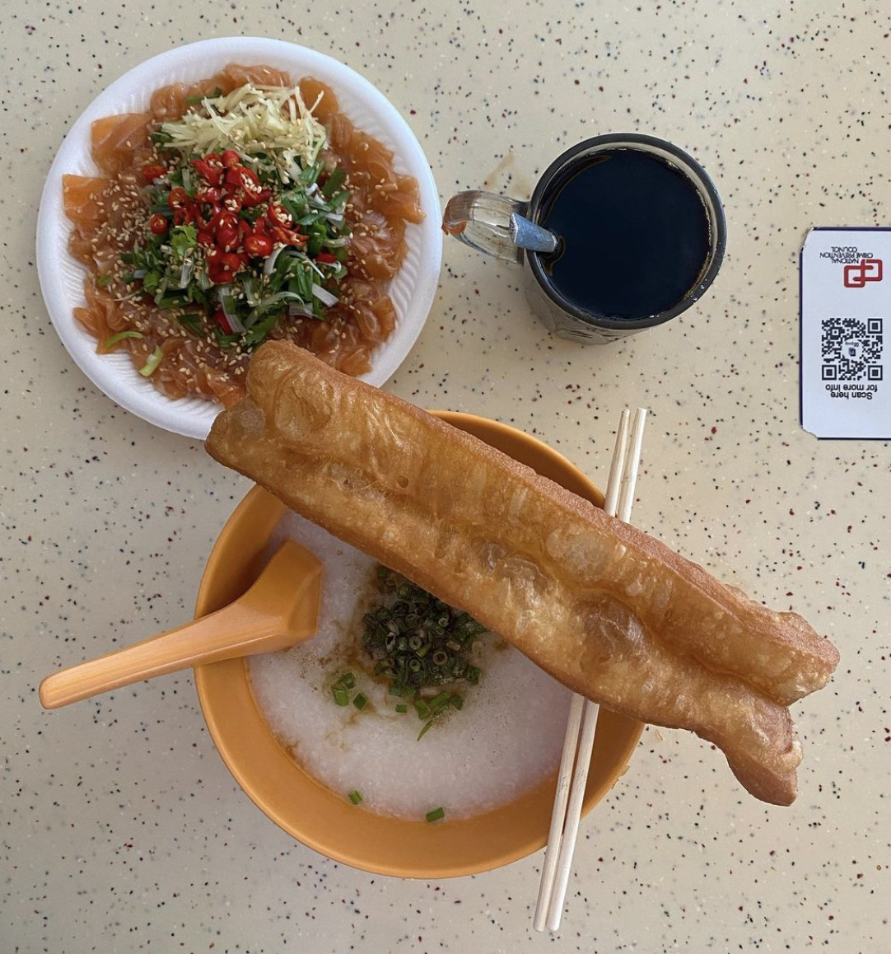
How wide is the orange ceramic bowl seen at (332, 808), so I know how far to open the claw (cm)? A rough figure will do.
19
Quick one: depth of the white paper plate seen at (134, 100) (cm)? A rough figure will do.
52
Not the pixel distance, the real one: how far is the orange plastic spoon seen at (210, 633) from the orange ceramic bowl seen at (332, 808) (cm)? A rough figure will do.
10
